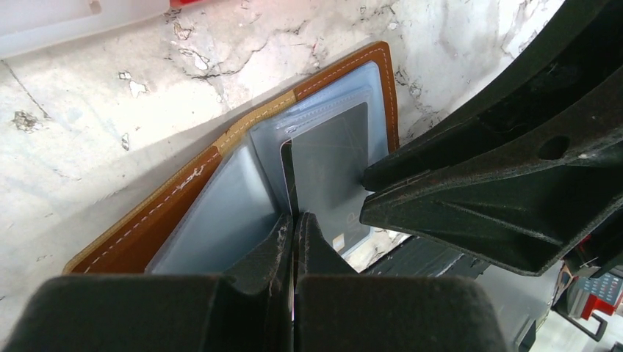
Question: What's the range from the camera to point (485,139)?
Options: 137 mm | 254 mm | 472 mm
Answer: 137 mm

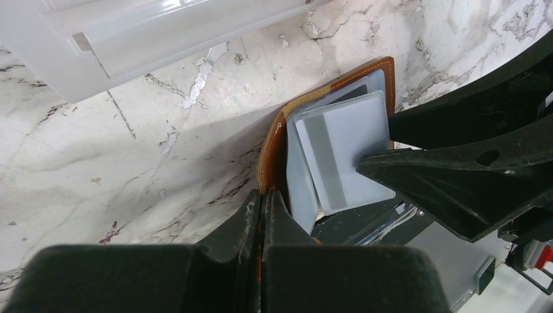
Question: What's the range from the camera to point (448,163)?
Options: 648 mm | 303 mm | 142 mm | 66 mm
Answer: 142 mm

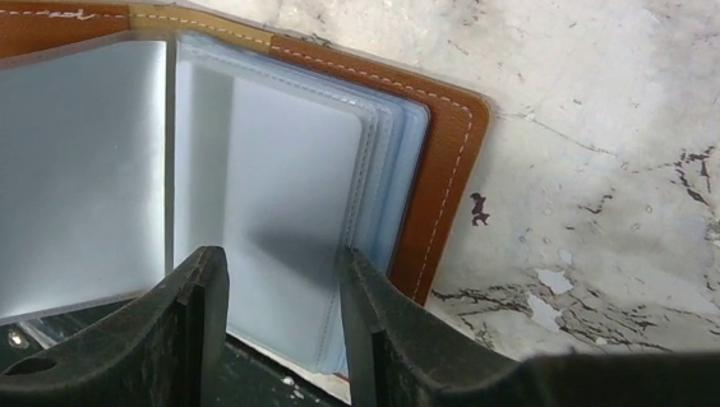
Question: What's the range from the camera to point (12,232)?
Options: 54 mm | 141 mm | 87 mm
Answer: 141 mm

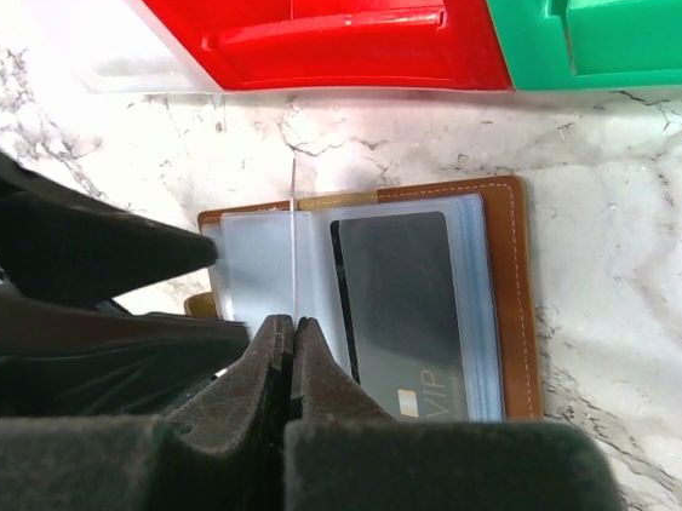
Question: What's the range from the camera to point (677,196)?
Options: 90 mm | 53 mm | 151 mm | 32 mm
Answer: 151 mm

